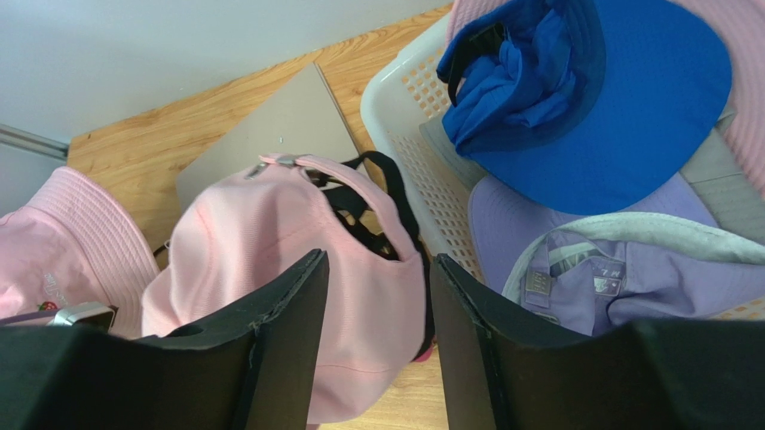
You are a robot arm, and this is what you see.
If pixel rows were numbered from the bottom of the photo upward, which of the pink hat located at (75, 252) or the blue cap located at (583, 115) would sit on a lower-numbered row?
the pink hat
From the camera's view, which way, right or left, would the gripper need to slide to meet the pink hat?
left
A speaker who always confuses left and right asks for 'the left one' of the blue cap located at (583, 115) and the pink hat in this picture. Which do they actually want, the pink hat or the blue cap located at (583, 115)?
the blue cap
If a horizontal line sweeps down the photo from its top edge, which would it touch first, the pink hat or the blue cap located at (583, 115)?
the blue cap
